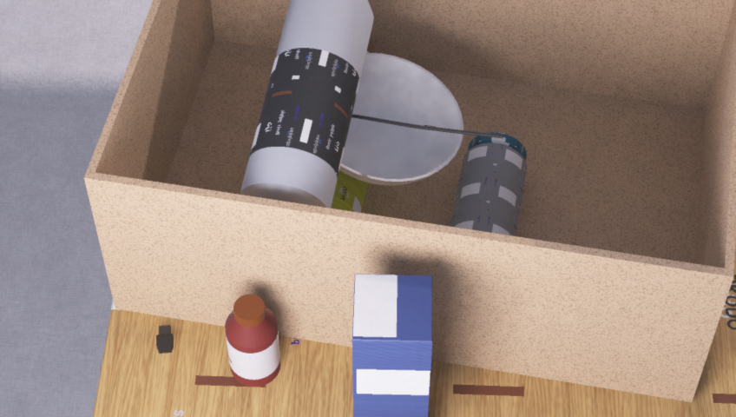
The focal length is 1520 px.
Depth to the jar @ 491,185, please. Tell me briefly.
Approximately 160 cm.
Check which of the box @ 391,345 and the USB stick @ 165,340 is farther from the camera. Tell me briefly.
Farther: the USB stick
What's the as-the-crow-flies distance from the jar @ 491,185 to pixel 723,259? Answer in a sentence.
I get 30 cm.
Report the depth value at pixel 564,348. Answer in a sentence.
I'd estimate 149 cm.
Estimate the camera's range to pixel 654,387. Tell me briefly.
152 cm, roughly.
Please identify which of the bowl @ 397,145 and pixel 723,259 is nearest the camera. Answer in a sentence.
The closer one is pixel 723,259.
